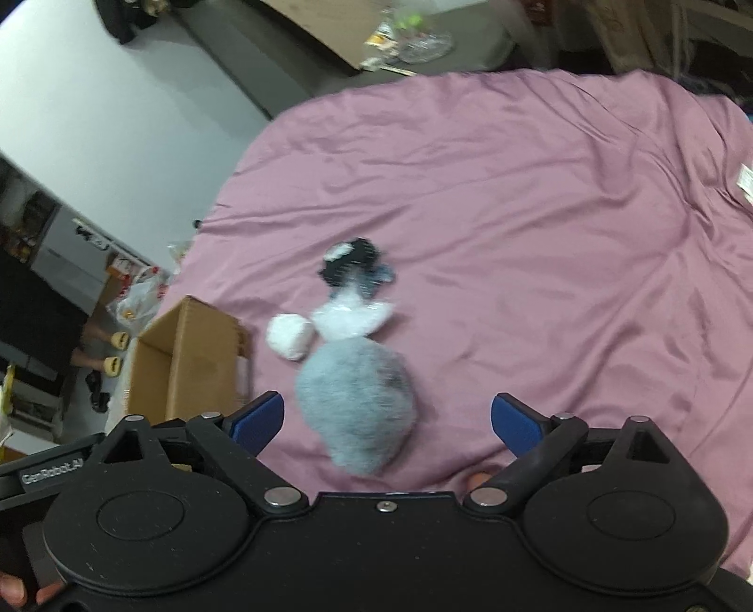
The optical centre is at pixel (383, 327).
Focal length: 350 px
Determine the vector, in centimetres, from the camera's origin to the grey plush, with components along x right, y down, z forward. Answer: (-2.0, 5.3, 21.7)
